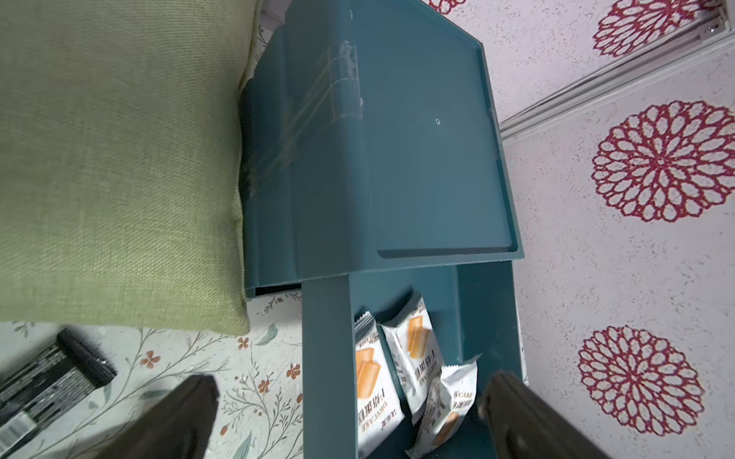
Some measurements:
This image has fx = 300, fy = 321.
The camera sees the spot at [684, 58] at a depth of 54.9 cm.
In camera coordinates, the spot at [40, 221] has a depth of 15.5 cm.
Of the spot at [420, 65] and the spot at [697, 223], the camera is closer to the spot at [420, 65].
The spot at [447, 325] has a depth from the camera of 30.0 cm.
